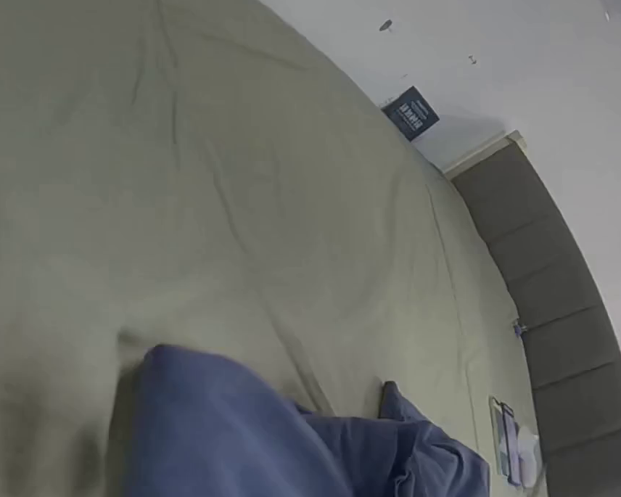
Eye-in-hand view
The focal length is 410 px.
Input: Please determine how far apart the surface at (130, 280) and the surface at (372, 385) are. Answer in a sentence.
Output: As the crow flies, the surface at (130, 280) to the surface at (372, 385) is 24.1 cm.
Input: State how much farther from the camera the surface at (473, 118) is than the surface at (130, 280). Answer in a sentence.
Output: The additional distance from the camera to the surface at (473, 118), beyond the surface at (130, 280), is 122.5 cm.
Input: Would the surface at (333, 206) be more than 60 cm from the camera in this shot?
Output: no
